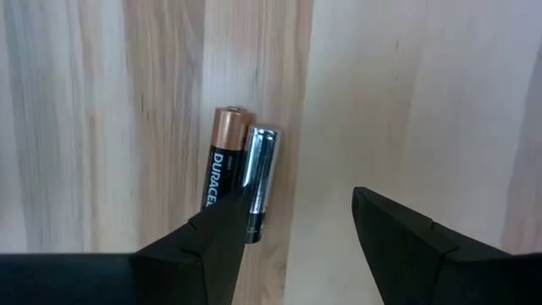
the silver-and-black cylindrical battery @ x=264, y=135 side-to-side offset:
1.4 cm to the left
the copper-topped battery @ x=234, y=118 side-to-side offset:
2.6 cm to the left
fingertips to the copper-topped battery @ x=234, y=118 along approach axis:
1.0 cm
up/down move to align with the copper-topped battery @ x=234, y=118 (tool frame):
3.2 cm up
